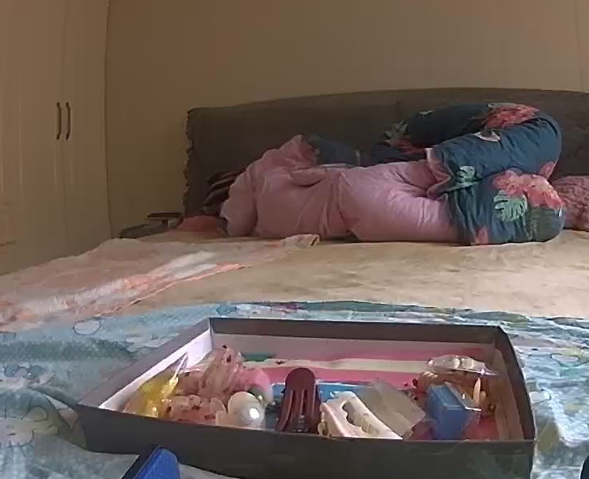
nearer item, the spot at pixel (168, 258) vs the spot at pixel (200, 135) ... the spot at pixel (168, 258)
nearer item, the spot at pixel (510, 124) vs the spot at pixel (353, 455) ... the spot at pixel (353, 455)
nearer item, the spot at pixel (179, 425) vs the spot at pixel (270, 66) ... the spot at pixel (179, 425)
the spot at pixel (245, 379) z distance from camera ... 0.4 metres
